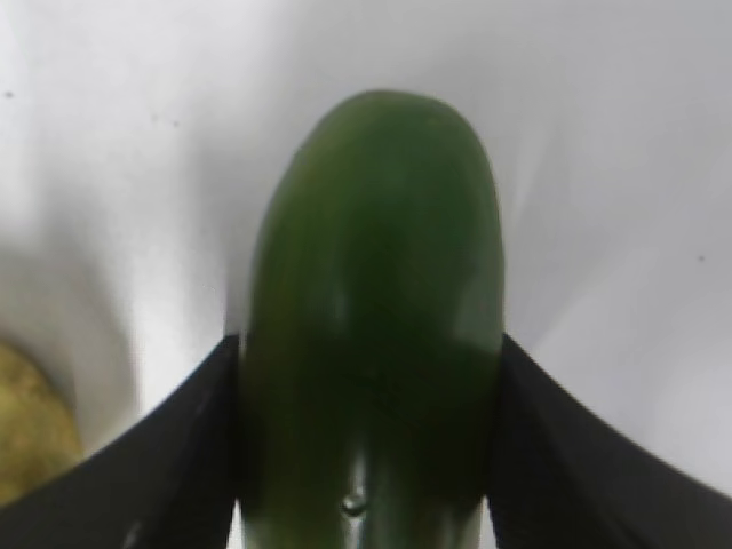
[INFO] depth of the point at column 201, row 524: 3.2 inches
[INFO] the point at column 548, row 50 depth from viewpoint: 3.6 inches
[INFO] camera-to-point at column 245, row 58 distance: 3.6 inches
[INFO] distance the point at column 384, row 73 to the point at column 233, row 229: 1.6 inches
[INFO] the point at column 431, row 528 z distance from camera: 3.6 inches
[INFO] the point at column 152, row 42 depth from viewpoint: 3.6 inches
[INFO] camera depth of the point at column 384, row 73: 3.7 inches
[INFO] the point at column 233, row 229 distance from viewpoint: 4.2 inches
